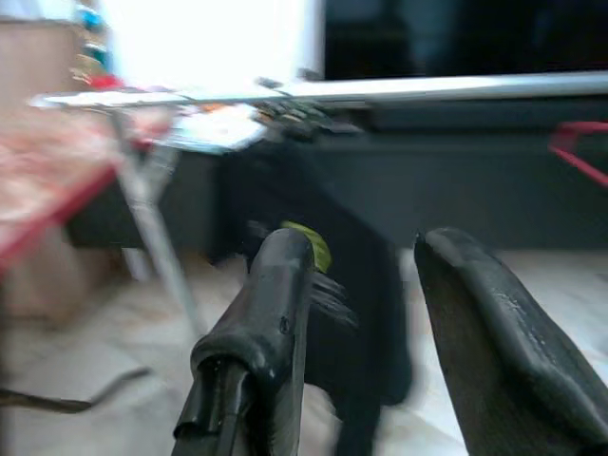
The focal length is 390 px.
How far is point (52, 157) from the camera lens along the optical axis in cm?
51.0

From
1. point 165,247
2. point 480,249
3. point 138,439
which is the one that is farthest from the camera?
point 138,439

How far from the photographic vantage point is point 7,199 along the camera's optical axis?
41.7cm

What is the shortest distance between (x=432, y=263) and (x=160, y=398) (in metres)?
1.066

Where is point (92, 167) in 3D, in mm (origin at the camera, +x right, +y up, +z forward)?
(-290, 77, 520)

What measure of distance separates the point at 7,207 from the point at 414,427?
0.902 m

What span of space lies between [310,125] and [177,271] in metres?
0.553

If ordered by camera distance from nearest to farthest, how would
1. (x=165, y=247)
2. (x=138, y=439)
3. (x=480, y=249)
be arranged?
(x=480, y=249) < (x=165, y=247) < (x=138, y=439)

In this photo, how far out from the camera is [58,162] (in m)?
0.502

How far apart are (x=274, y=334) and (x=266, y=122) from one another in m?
1.064

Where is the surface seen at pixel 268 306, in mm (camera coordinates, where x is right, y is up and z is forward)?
(-6, -14, 65)

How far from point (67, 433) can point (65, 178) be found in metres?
0.733

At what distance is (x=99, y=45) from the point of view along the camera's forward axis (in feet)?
4.049

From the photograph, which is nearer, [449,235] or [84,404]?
[449,235]

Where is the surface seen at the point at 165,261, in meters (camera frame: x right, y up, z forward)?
(-0.209, -0.057, 0.576)

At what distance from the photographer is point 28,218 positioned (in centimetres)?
41.8

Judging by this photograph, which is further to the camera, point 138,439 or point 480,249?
point 138,439

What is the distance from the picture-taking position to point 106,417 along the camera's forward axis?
3.047ft

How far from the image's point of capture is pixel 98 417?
3.049ft

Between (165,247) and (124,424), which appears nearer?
(165,247)

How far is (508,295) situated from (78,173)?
556 mm

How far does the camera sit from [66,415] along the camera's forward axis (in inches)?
36.82

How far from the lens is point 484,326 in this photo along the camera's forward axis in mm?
63
